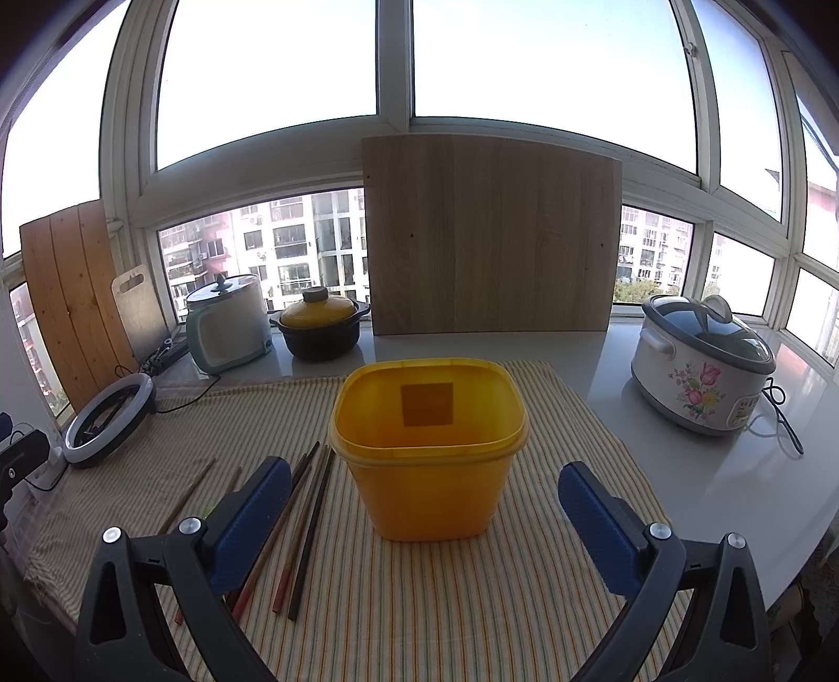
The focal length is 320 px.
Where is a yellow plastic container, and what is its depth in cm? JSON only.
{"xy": [426, 436], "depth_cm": 32.4}
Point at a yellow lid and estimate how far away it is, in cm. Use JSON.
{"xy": [319, 309], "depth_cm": 55.8}
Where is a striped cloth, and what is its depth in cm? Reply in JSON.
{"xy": [511, 602], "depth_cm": 21.4}
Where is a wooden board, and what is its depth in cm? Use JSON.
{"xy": [487, 233], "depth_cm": 58.2}
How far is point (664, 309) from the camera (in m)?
0.428
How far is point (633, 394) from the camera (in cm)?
46.7
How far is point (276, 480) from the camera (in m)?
0.092
